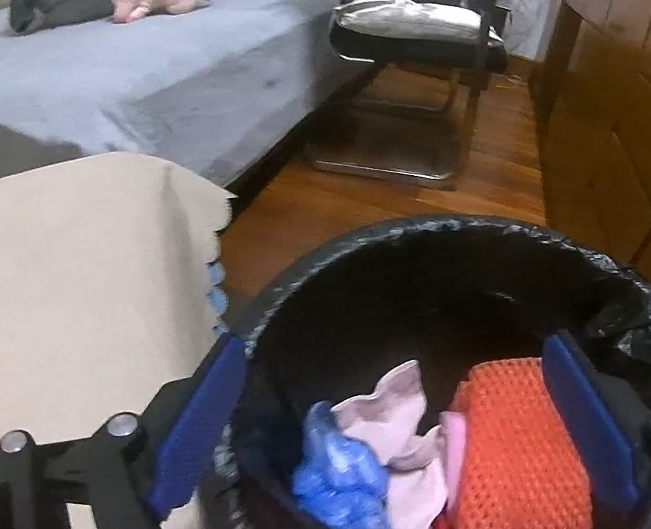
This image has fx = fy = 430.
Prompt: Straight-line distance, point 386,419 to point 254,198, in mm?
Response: Approx. 942 millimetres

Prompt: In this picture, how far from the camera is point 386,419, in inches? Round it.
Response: Approx. 12 inches

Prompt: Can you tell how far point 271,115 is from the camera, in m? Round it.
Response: Approx. 1.04 metres

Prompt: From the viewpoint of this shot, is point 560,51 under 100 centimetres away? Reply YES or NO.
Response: NO

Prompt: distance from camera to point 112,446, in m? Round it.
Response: Approx. 0.07 metres

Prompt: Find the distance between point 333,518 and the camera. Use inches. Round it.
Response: Approx. 10 inches

